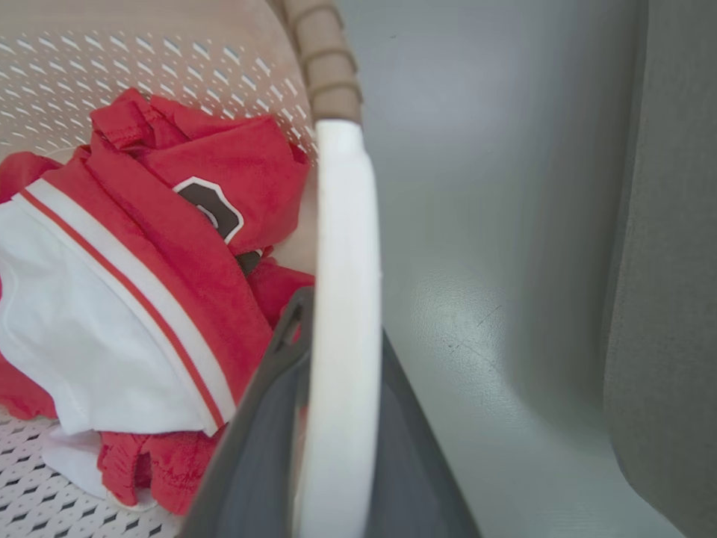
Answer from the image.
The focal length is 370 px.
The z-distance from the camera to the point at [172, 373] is 144 millimetres.
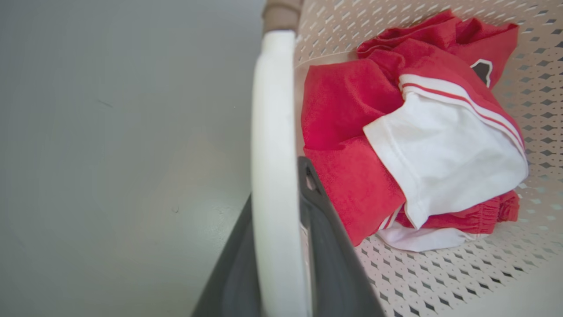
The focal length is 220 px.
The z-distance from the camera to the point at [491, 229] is 163 millimetres.
